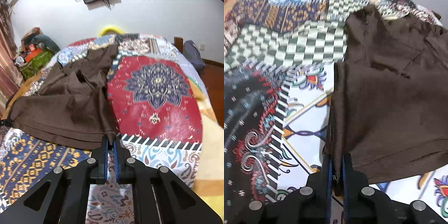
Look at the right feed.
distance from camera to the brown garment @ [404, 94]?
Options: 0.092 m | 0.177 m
0.177 m
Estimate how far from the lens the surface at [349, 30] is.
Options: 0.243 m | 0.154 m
0.243 m
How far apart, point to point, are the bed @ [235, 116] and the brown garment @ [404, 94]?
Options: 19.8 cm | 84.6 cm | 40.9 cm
19.8 cm
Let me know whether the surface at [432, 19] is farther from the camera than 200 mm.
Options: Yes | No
Yes
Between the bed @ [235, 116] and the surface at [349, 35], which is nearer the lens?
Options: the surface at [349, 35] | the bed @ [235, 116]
the bed @ [235, 116]
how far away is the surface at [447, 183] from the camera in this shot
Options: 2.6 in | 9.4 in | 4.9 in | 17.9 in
4.9 in
